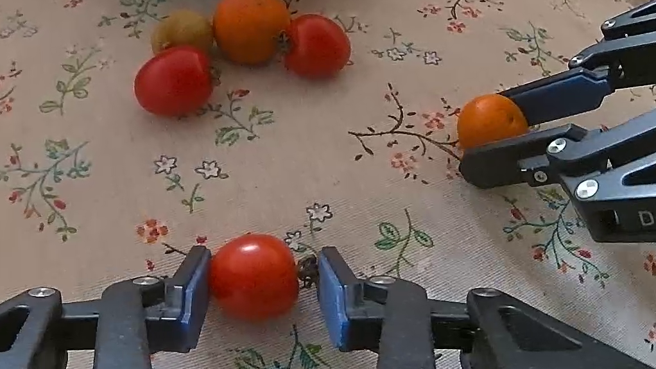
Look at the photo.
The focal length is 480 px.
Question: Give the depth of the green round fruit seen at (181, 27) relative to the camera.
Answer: 20.9 centimetres.

